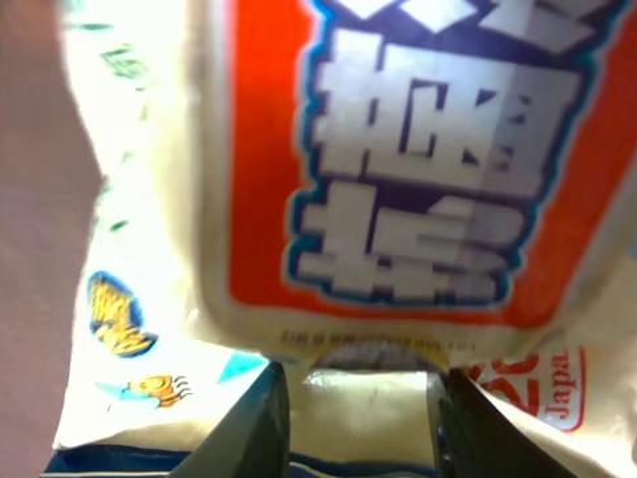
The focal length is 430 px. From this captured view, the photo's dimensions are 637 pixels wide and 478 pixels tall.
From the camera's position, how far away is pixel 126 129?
9.8 cm

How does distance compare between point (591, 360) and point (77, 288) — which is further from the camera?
point (77, 288)

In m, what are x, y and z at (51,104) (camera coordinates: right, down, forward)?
(-0.063, -0.032, 0.104)

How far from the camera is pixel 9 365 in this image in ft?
0.46

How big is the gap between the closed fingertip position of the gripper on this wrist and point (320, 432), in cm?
2.6

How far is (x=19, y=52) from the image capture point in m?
0.10

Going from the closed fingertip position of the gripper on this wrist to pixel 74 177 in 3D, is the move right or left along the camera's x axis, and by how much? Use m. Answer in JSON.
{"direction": "left", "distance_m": 0.066}

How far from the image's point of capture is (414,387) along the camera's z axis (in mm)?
108

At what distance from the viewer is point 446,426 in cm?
7.4

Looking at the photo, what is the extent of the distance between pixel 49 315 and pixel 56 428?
0.148ft

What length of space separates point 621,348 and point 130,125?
122mm

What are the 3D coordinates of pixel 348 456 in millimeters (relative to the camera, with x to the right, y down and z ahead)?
(8, 59, 116)

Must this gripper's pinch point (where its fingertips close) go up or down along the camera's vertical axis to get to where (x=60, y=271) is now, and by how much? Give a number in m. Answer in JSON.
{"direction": "up", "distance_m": 0.026}

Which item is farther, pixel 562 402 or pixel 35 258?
pixel 35 258

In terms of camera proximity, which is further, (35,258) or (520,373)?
(35,258)

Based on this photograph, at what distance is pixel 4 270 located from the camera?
126 mm

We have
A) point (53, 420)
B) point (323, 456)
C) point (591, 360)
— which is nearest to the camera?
point (591, 360)

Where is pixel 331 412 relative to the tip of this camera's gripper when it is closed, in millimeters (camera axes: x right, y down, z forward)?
(-2, 11, 18)

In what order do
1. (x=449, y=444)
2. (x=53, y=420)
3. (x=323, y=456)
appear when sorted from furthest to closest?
1. (x=53, y=420)
2. (x=323, y=456)
3. (x=449, y=444)

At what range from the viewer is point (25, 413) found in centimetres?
14.7

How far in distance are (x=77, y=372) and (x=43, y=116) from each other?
74 mm

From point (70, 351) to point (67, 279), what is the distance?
2.5cm

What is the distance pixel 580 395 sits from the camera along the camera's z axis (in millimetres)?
97

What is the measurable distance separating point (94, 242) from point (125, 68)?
4.6 centimetres

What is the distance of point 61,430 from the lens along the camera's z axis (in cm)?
14.0

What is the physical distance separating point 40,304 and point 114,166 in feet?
0.18

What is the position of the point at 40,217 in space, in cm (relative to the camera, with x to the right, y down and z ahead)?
(-7.3, -0.6, 11.7)
